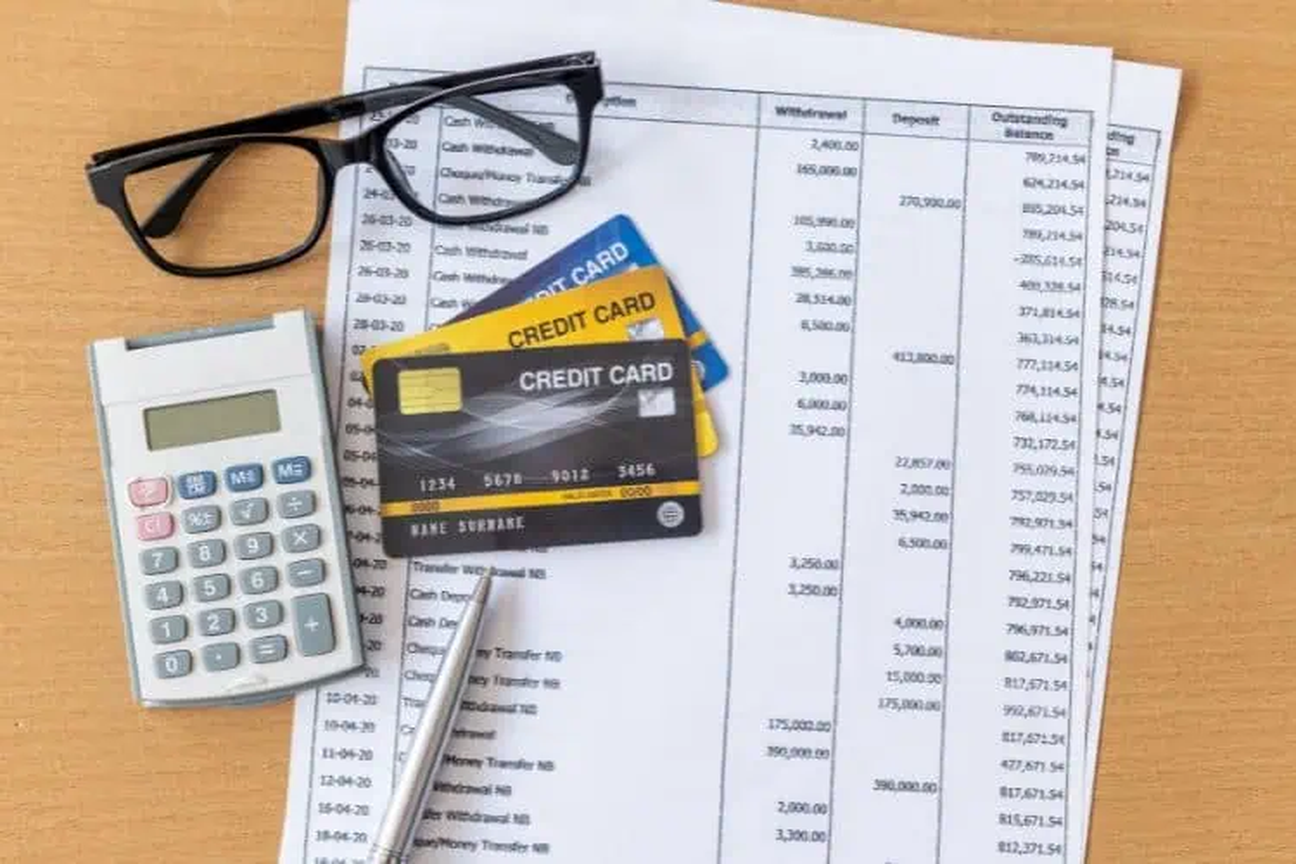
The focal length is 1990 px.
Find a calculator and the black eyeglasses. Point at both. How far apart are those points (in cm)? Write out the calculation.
Calculator: at (225, 512), depth ≈ 51.6 cm
Black eyeglasses: at (408, 149), depth ≈ 53.6 cm
Offset in the image plane ≈ 10.7 cm
Depth offset = 53.6 − 51.6 = 2.0 cm
Distance = √(offset in the image plane² + depth offset²) = √(10.7² + 2.0²) = 10.9 cm
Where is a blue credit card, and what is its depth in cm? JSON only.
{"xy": [603, 265], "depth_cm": 53.4}
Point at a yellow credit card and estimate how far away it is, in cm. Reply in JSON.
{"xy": [564, 327], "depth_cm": 53.0}
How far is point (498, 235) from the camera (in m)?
0.54
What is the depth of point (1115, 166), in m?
0.54
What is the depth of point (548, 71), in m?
0.52
